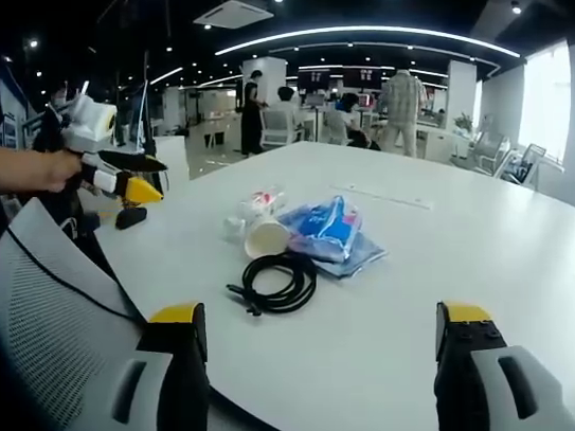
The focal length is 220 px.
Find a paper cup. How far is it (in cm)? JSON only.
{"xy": [268, 235], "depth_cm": 35.6}
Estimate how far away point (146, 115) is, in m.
0.652
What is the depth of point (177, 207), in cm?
51.7
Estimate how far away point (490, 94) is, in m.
3.817
